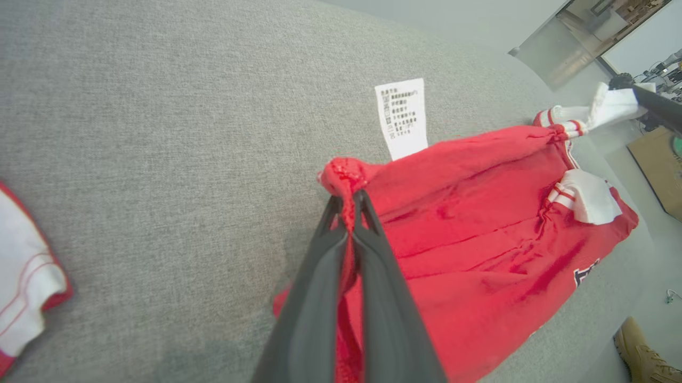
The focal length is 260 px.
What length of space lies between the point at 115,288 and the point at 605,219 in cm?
41.2

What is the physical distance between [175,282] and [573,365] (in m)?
0.328

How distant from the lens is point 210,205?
0.142 meters

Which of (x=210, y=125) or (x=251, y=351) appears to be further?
(x=210, y=125)

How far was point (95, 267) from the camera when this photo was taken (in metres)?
0.111

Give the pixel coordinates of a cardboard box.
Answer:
[658,171]

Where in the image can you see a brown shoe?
[642, 350]

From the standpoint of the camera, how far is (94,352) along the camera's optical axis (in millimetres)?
100

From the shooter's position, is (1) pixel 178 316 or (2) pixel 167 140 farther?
(2) pixel 167 140

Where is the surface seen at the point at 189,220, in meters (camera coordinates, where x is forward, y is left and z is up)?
(0.134, 0.079, -0.020)

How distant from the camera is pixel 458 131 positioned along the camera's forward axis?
26.9 cm

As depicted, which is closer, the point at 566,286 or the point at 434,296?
the point at 434,296

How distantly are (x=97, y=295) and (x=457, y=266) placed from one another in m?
0.207

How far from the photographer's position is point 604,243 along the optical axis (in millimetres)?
271

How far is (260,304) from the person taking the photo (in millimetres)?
132

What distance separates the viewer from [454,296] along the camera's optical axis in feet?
0.559

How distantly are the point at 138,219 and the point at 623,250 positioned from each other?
534 millimetres

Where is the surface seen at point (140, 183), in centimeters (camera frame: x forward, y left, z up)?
(13.3, 10.5, 0.0)

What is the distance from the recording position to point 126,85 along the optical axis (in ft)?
0.505
